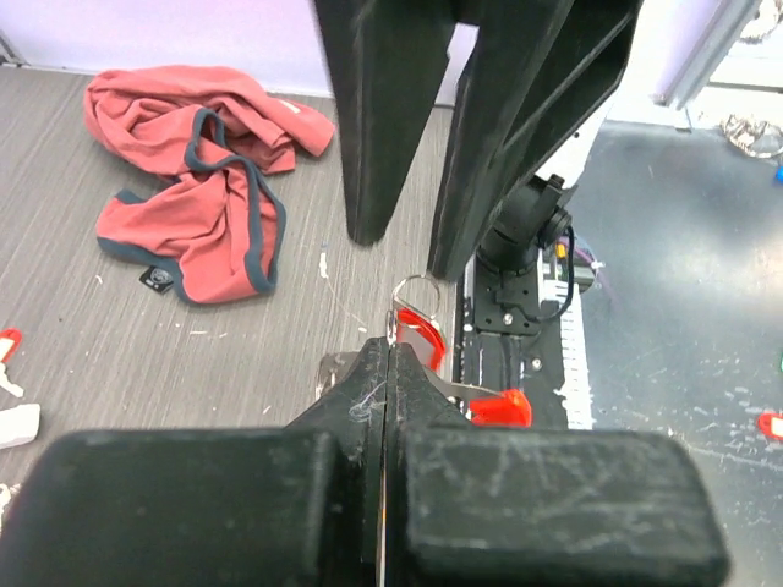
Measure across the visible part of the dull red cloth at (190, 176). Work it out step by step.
True span ~ 23.4 cm
Edge pixels: (98, 140), (282, 212)
Span in the image = sqrt((282 - 98)**2 + (212 - 140)**2) = 198 px
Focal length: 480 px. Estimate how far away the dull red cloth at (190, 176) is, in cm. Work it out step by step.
Distance = focal length * true span / span in the image = 480 * 23.4 / 198 = 56.7 cm
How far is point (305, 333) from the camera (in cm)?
49.9
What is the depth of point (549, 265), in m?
0.542
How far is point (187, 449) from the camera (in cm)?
3.4
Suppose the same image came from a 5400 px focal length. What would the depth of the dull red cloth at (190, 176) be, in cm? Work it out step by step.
Distance = focal length * true span / span in the image = 5400 * 23.4 / 198 = 638.2 cm
